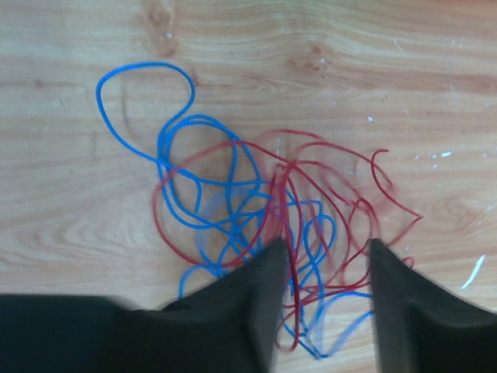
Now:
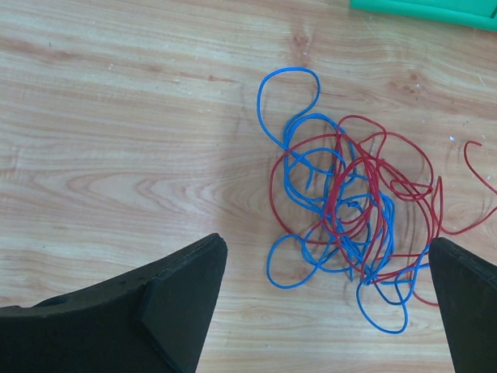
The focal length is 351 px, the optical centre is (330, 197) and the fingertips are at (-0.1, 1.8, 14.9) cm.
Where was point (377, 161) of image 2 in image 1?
[285, 161]
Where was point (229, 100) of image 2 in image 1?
[74, 111]
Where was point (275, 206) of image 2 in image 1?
[166, 234]
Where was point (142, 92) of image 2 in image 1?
out of view
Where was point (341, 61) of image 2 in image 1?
[220, 41]
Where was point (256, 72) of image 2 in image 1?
[105, 68]
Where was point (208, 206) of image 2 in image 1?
[77, 251]
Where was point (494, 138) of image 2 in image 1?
[418, 112]
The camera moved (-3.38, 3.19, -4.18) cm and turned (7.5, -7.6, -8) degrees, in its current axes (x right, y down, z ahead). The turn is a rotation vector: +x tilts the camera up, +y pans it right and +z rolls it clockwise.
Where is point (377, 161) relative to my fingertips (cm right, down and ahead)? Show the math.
Same point in image 1: (285, 161)
Lens distortion: small
Corrected for the turn = (285, 161) rotated by (-7.5, 7.6, 8) degrees = (334, 204)
Disparity in x = 334 - 377 = -43 px
Pixels from centre = 334 - 330 = 4 px
Depth = (focal length × move right - pixels from centre × move ahead) / disparity = (351 × (-3.38) - 4 × (-4.18)) / (-43) = (-1186.38 - (-16.72)) / (-43) = -1169.66 / (-43) = 27.2 cm
Right of the camera = (x - centre x) × depth / focal length = (377 - 330) × 27.2 / 351 = 3.6 cm
Down from the camera = (y - centre y) × depth / focal length = (161 - 197) × 27.2 / 351 = -2.8 cm
Offset = (right, down, depth) - fingertips = (3.6, -2.8, 27.2) - (-0.1, 1.8, 14.9) = (3.7, -4.6, 12.3) cm
Would the fingertips close on that exact spot? no
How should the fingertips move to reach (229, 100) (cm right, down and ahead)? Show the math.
Same point in image 1: (74, 111)
Lens distortion: small
Corrected for the turn = (74, 111) rotated by (-7.5, 7.6, 8) degrees = (154, 135)
Disparity in x = 154 - 229 = -75 px
Pixels from centre = 154 - 330 = -176 px
Depth = (focal length × move right - pixels from centre × move ahead) / disparity = (351 × (-3.38) - (-176) × (-4.18)) / (-75) = (-1186.38 - 735.68) / (-75) = -1922.06 / (-75) = 25.6 cm
Right of the camera = (x - centre x) × depth / focal length = (229 - 330) × 25.6 / 351 = -7.4 cm
Down from the camera = (y - centre y) × depth / focal length = (100 - 197) × 25.6 / 351 = -7.1 cm
Offset = (right, down, depth) - fingertips = (-7.4, -7.1, 25.6) - (-0.1, 1.8, 14.9) = (-7.3, -8.9, 10.7) cm
Would the fingertips close on that exact spot? no
